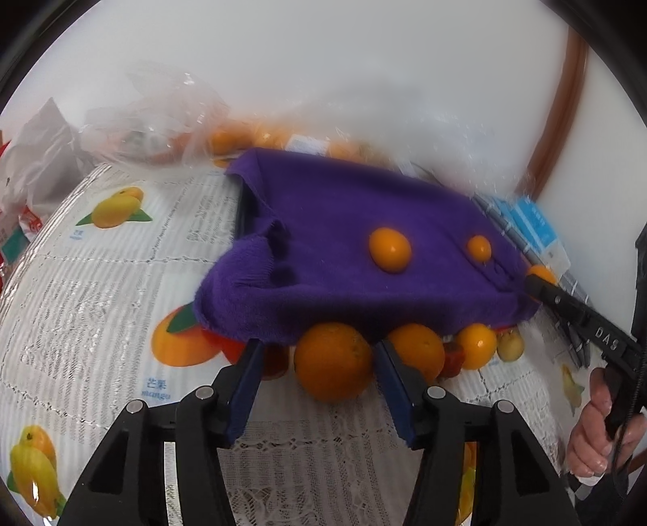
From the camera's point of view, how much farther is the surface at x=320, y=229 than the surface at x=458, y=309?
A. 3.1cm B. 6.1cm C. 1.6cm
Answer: B
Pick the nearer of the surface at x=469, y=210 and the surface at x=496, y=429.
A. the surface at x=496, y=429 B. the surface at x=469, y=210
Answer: A
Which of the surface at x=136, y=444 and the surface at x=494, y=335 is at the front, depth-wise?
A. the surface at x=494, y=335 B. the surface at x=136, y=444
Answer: B
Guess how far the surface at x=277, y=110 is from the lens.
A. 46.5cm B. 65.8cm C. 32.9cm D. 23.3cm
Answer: C
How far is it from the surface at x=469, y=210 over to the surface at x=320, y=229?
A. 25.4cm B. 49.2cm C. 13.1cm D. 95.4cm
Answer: A
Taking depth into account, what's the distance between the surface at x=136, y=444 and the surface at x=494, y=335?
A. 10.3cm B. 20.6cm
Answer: B
